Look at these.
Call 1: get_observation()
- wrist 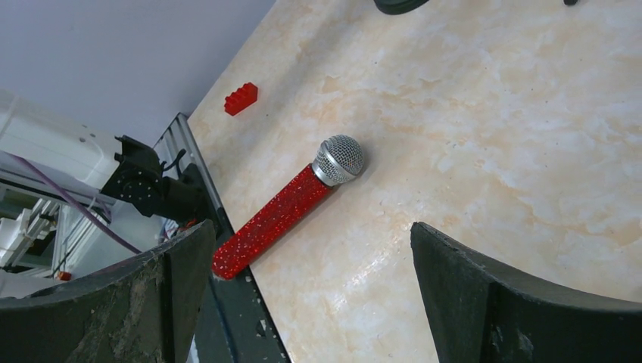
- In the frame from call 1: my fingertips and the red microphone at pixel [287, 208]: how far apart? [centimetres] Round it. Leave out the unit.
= 22
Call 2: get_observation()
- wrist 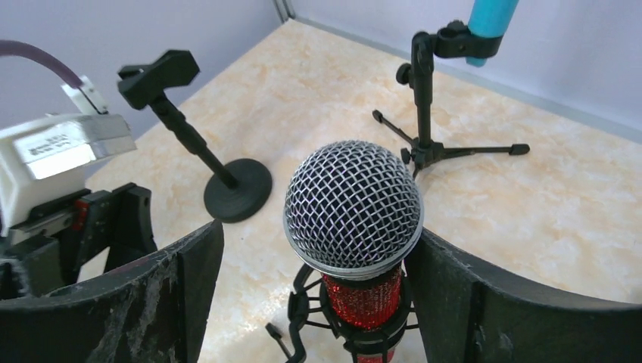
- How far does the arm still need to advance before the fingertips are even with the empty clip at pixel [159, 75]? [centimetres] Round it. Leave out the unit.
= 22
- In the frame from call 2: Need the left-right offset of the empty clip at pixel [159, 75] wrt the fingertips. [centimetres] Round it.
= left by 16
